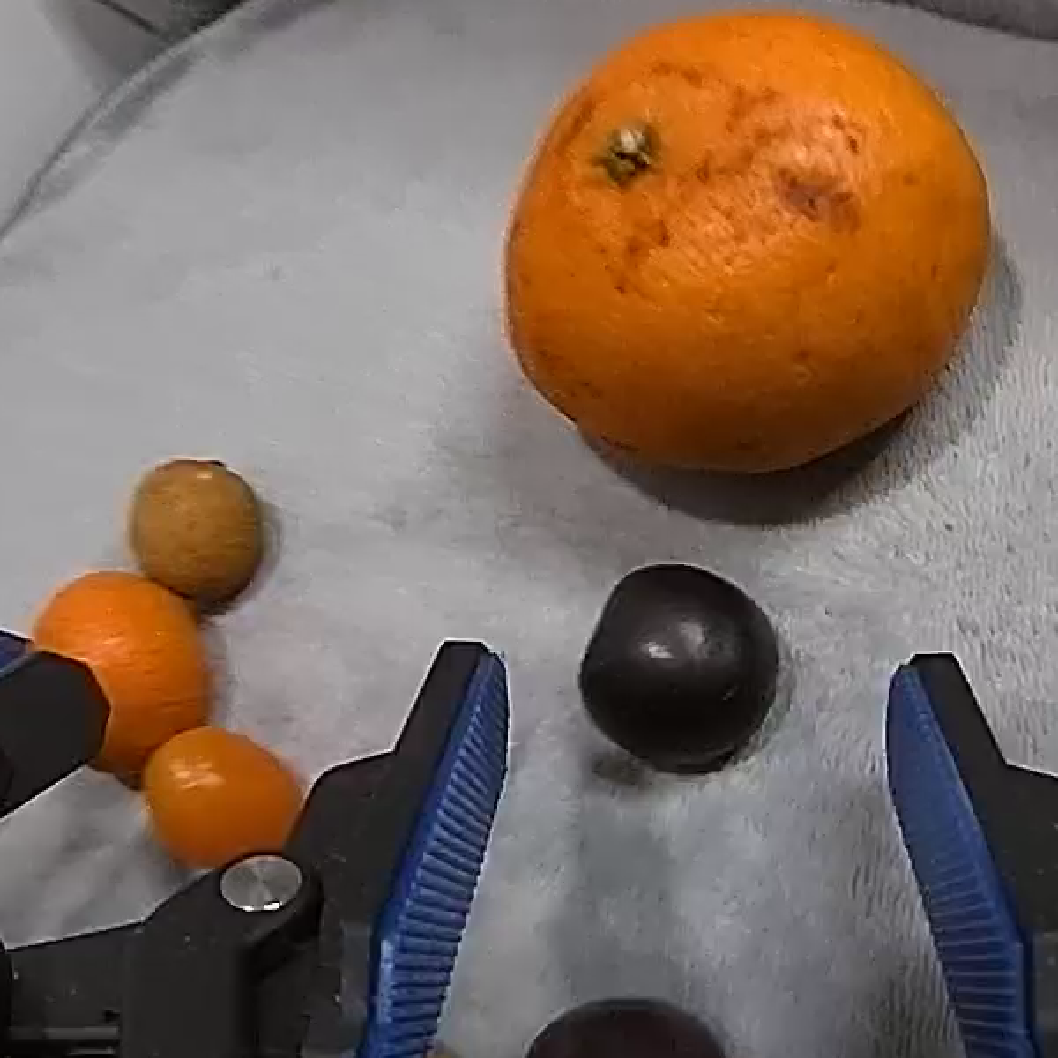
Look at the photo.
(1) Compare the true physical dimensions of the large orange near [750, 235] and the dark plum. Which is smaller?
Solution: the dark plum
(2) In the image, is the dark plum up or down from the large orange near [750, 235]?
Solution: down
